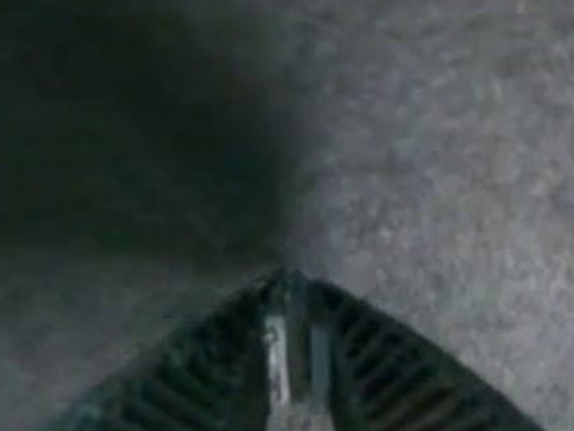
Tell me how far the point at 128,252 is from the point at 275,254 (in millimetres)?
23

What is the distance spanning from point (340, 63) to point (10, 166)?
2.10 inches

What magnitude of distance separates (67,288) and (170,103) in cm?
3.4

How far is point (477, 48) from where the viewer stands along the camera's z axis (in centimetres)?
13.2

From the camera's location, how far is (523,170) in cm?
13.7

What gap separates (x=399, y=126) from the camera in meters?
0.14

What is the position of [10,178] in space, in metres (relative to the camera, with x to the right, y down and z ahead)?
(-0.043, -0.006, 0.137)

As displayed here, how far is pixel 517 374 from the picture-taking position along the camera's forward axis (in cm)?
14.6

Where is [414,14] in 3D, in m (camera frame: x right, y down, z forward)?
(0.020, -0.031, 0.131)

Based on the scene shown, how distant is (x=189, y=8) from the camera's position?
13.0 cm

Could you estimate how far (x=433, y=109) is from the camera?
0.13 metres

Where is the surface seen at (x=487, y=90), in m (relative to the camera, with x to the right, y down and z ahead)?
(0.031, -0.020, 0.134)

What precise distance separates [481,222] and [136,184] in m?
0.06

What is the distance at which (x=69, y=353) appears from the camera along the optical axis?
0.472 ft

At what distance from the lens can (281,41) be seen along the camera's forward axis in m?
0.13

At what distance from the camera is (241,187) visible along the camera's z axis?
0.451ft

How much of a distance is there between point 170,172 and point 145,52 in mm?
19

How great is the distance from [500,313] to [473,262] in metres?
0.01
